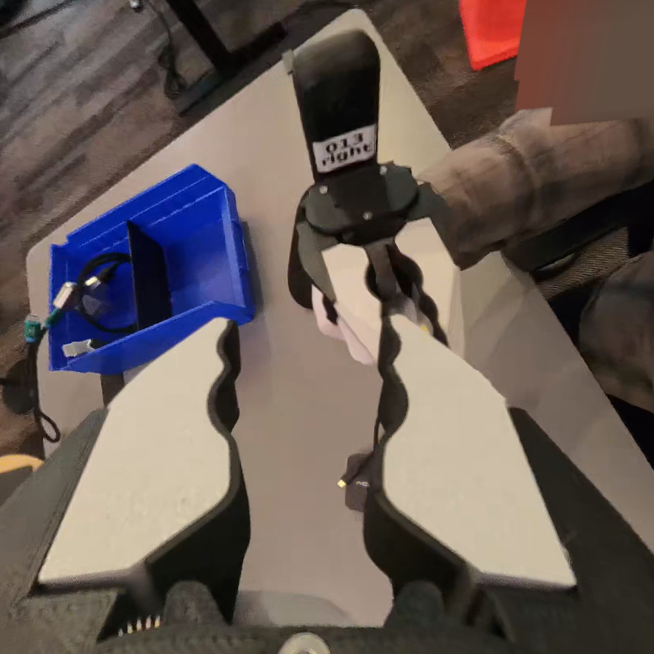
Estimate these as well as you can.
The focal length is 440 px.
- How big is the depth gap between the blue bin at [193, 232] and point [341, 232]? Use a full sentence.
- The blue bin at [193, 232] is farther from the camera than point [341, 232] by 0.423 meters.
- I want to know how far point [619, 395] is from the camera. Use a full sentence.
- In this image, the depth of point [619, 395] is roughly 0.462 meters.
- Which sits further from the lens, point [68, 142] or point [531, 231]? Use a full sentence.
- Comparing how far point [531, 231] and point [68, 142] are from the camera, the farther is point [68, 142].
- please estimate depth for point [555, 573]
Tell me briefly.
- The scene depth at point [555, 573] is 0.060 meters.
- I want to know how far point [148, 115] is from the camera. Use a full sentence.
- The distance from the camera to point [148, 115] comes out to 2.088 meters.
- Say the depth of point [478, 241]. Tell me briefly.
- Point [478, 241] is at a depth of 0.384 meters.
- In three-dimensional space, how far apart are point [341, 232] and the blue bin at [193, 232]? Use a full sentence.
- distance from point [341, 232] to the blue bin at [193, 232] is roughly 0.486 meters
- How far do you reckon point [148, 115] is from point [619, 395]? Tell me briefly.
- The straight-line distance between point [148, 115] and point [619, 395] is 2.245 meters.
